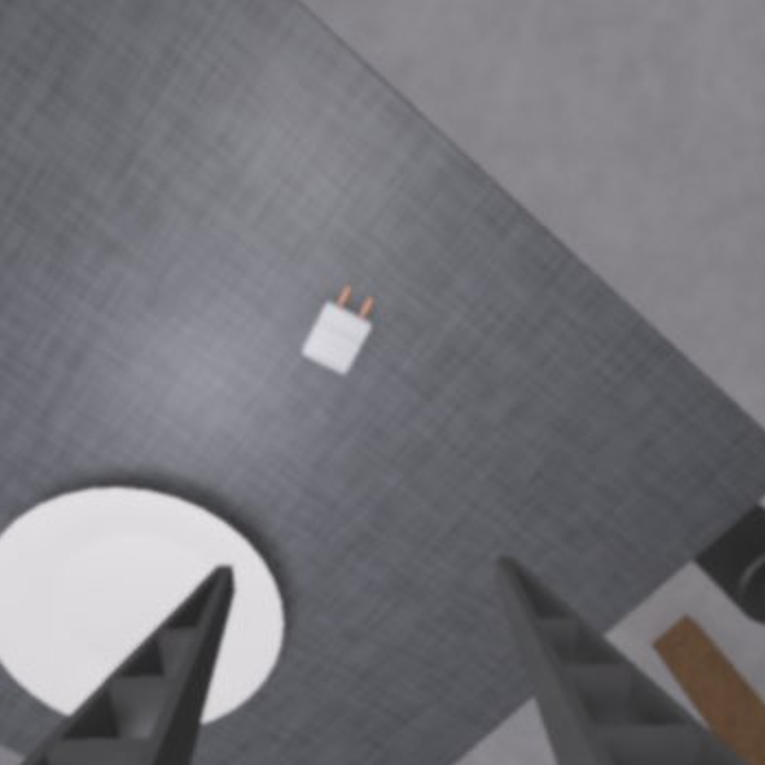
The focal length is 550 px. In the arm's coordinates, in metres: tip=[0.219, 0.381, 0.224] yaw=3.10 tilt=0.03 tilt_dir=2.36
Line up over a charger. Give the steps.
Charger: at (338, 334)
Going straight down, the gripper lands at: (348, 319)
Offset right in the image ≈ -0.009 m
Offset up in the image ≈ -0.010 m
Image right, in the arm's axes = (cos(yaw), sin(yaw)) = (cos(3.10), sin(3.10)) = (-0.999, 0.042)
Image up, in the arm's axes = (-sin(yaw), cos(yaw)) = (-0.042, -0.999)
Move = offset right * image right + offset up * image up = -0.009 * (-0.999, 0.042) + (-0.010) * (-0.042, -0.999) = (0.009, 0.010) m
New position = tip + move = (0.219, 0.381) + (0.009, 0.010) = (0.228, 0.391) m
Distance to move = sqrt(0.009^2 + 0.010^2) = 0.013 m
Already lined up (within 0.02 m)? 0.013 < 0.02, so yes
